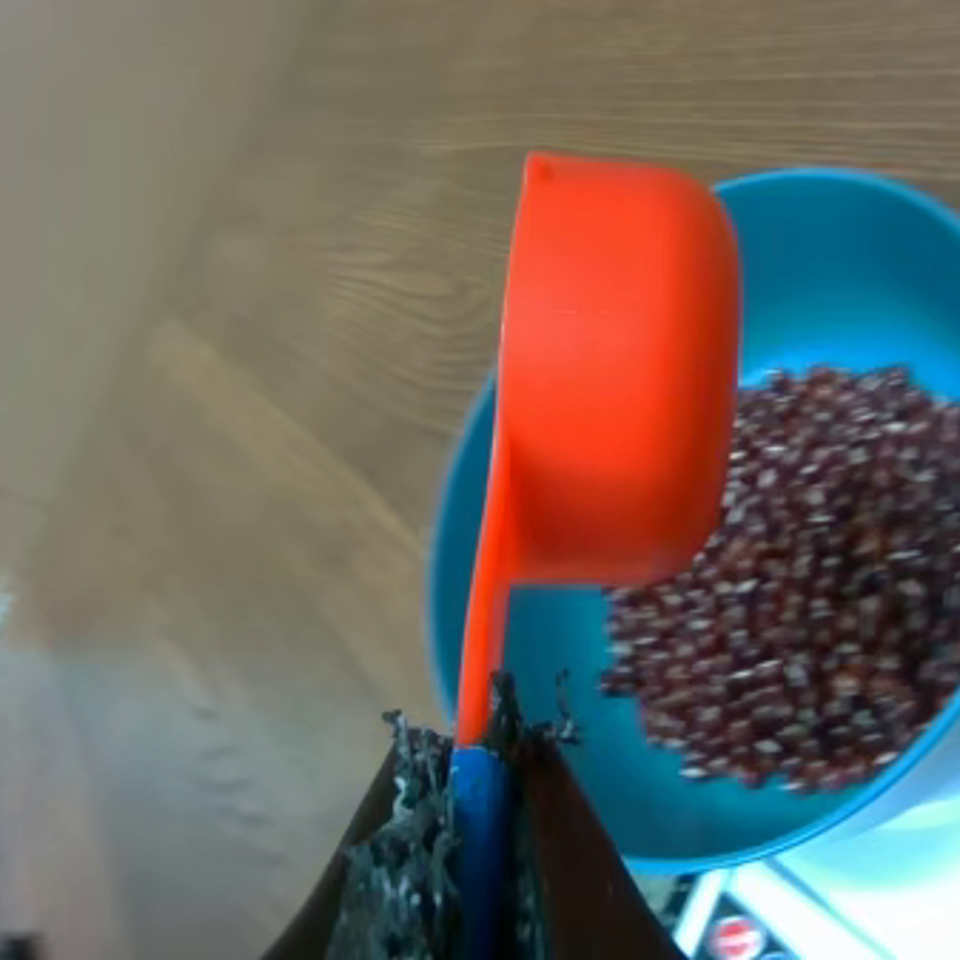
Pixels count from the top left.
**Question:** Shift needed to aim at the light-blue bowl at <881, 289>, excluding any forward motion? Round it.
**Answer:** Move the gripper 10 centimeters to the right and 1 centimeter up.

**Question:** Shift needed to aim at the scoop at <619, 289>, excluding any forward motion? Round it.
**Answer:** Move the gripper 1 centimeter to the right and 4 centimeters up.

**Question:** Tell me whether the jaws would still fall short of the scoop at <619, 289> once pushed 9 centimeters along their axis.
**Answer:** nope

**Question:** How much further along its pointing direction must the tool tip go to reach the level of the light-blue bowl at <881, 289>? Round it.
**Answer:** Something like 17 centimeters.

